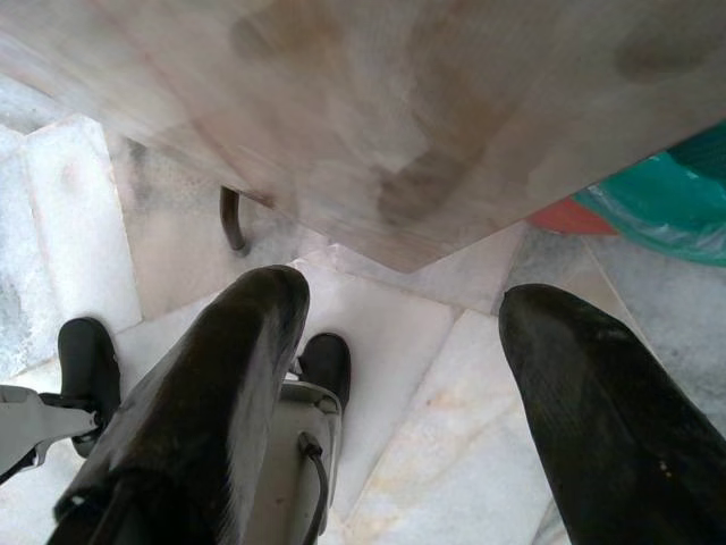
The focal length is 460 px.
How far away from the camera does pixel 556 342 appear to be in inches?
3.09

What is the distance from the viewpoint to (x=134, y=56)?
0.552ft

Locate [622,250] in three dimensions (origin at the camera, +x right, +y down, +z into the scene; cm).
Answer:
(36.8, -2.3, 63.8)

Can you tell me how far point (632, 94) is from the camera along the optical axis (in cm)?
8.2

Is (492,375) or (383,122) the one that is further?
(492,375)

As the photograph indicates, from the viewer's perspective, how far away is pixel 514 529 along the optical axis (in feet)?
2.08

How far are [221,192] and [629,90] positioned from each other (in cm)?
47.2

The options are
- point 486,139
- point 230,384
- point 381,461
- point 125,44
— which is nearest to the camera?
point 230,384

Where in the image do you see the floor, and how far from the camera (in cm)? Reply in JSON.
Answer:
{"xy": [430, 454], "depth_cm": 63.5}

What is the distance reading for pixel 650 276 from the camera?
2.094 feet

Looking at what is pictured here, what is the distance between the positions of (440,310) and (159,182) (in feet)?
1.43

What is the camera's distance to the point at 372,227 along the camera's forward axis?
10.47 inches

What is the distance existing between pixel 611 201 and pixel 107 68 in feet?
1.20

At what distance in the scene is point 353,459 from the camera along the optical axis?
2.083ft

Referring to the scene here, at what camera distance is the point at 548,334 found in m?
0.08

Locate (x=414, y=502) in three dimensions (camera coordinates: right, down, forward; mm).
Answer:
(75, 328, 633)

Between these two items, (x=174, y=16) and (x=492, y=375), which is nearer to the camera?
(x=174, y=16)

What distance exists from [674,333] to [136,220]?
30.47 inches
